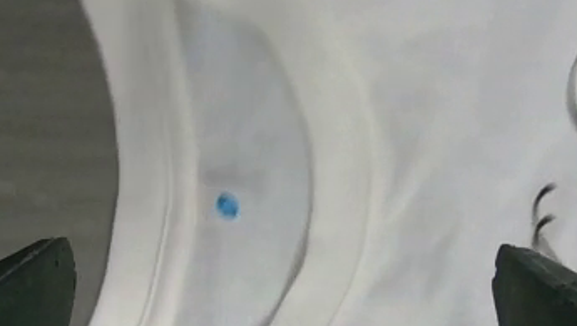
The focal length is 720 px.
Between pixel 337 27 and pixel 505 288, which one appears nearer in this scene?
pixel 505 288

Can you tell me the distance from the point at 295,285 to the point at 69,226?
8.5 centimetres

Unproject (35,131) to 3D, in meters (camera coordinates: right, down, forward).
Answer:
(-0.085, -0.011, 0.243)

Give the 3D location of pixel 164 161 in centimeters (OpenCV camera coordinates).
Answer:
(-4.3, -0.1, 25.4)

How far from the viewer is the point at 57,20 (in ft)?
0.784

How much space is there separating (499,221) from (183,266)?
12.5 cm

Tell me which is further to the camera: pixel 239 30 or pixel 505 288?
pixel 239 30

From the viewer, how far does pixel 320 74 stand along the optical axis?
0.261 meters

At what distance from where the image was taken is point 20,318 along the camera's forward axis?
4.75 inches

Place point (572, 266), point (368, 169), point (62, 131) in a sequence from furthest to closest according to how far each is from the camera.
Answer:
point (572, 266)
point (368, 169)
point (62, 131)

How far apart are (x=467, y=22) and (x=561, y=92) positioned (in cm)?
5.0

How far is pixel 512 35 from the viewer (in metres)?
0.277

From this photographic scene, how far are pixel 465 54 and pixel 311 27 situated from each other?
0.061 m

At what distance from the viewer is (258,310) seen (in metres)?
0.270

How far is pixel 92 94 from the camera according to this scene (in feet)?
0.805

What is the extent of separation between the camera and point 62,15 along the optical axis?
0.239 m

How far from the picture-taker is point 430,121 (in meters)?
0.274

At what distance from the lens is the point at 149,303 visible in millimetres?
261

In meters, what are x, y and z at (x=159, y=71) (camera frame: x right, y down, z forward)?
(-0.044, -0.031, 0.249)

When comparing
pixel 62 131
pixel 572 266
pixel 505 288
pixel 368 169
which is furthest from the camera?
pixel 572 266

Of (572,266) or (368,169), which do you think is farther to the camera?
(572,266)

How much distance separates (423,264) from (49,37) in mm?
161

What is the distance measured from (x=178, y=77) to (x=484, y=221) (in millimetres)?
132
